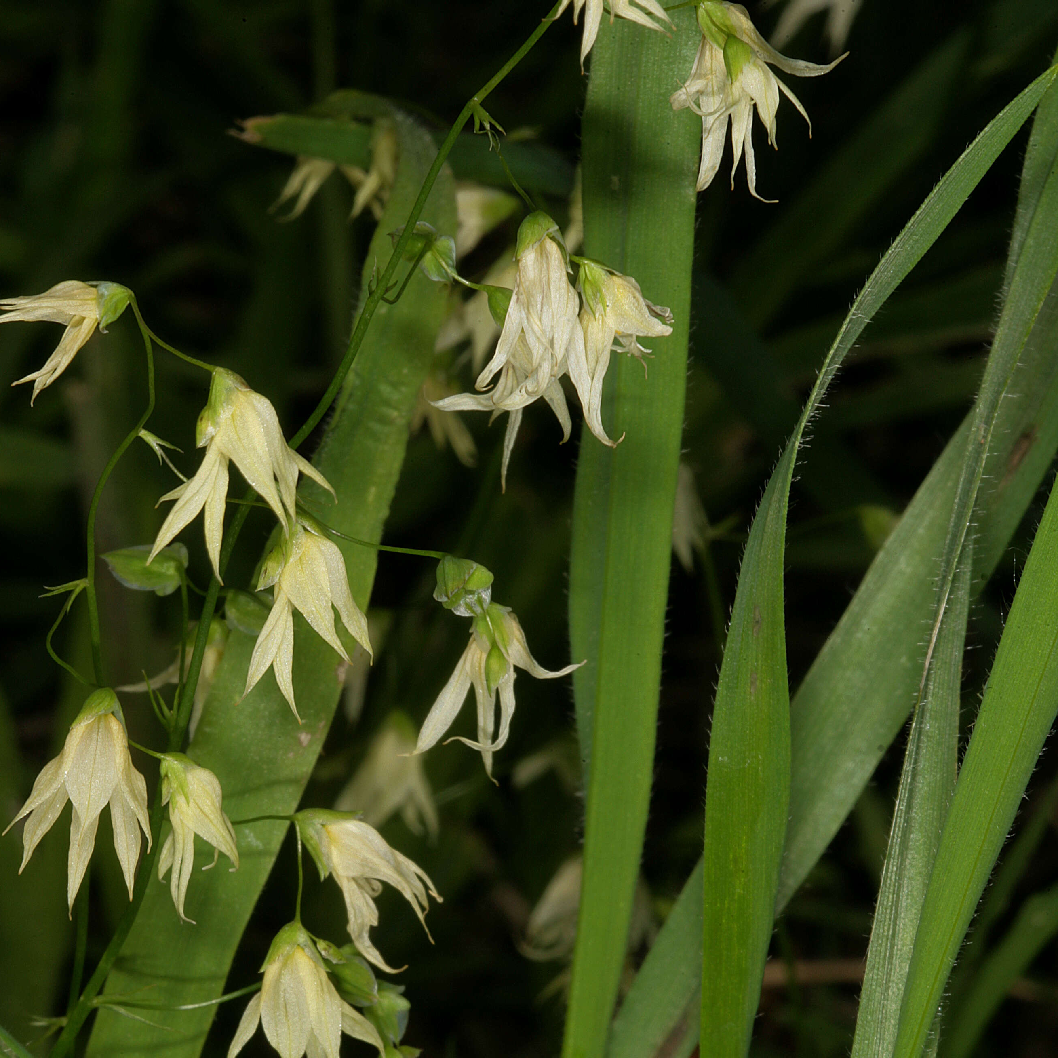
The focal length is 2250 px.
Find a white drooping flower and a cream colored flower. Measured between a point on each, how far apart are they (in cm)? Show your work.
White drooping flower: at (528, 336), depth ≈ 14.9 cm
Cream colored flower: at (91, 792), depth ≈ 14.9 cm
Gap across the image ≈ 4.2 cm
Depth gap = 14.9 - 14.9 = 0.0 cm
Straight-line distance = √(gap across the image² + depth gap²) = √(4.2² + 0.0²) = 4.2 cm
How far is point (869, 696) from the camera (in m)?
0.180
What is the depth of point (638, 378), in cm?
17.4
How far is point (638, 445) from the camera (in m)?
0.175
